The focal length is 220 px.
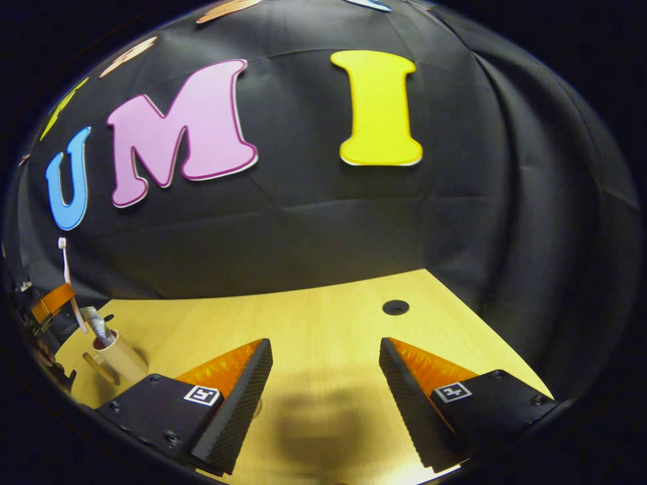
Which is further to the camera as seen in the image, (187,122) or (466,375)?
(187,122)

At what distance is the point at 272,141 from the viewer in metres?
0.35

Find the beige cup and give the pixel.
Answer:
[118,360]

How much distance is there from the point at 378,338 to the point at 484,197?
0.45m

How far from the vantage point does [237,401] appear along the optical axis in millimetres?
64

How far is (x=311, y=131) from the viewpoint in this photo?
35.0 centimetres

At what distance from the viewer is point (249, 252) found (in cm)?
45.6

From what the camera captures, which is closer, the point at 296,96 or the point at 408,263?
the point at 296,96

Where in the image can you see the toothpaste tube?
[96, 328]

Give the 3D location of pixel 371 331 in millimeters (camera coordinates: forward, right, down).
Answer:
(345, 84, 178)

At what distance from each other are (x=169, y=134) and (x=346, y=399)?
585mm

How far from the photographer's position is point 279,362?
295mm

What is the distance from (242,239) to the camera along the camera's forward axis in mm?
437

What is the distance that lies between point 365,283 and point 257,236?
28.4cm

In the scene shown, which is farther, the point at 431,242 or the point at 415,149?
the point at 431,242

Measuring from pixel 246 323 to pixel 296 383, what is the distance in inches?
8.01

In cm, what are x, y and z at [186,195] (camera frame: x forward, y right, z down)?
(36.5, -27.6, -11.1)

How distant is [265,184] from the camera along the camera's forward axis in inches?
15.24

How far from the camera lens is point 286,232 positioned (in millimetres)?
443
